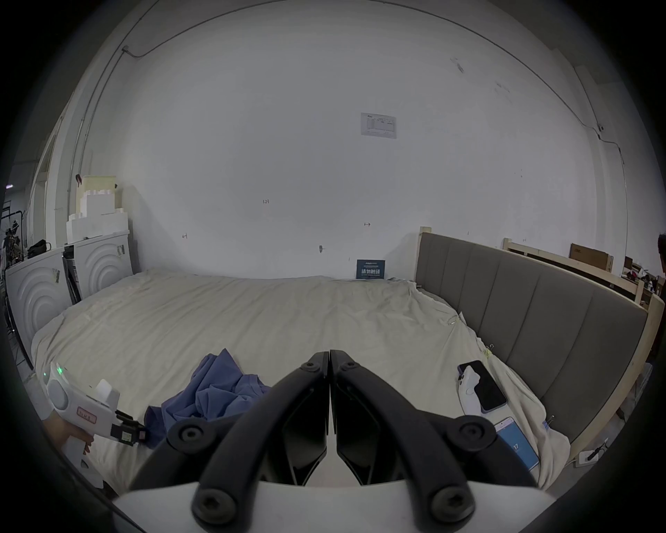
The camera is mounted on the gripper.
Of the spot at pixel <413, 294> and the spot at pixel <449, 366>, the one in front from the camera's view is the spot at pixel <449, 366>.
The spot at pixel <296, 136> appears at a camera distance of 100 cm.
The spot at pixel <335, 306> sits 79 cm from the camera.
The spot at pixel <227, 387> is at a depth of 35 cm.
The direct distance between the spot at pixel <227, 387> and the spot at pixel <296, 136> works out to 123 cm.
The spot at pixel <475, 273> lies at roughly 56 cm from the camera.
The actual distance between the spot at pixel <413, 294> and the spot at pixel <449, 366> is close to 47 cm.
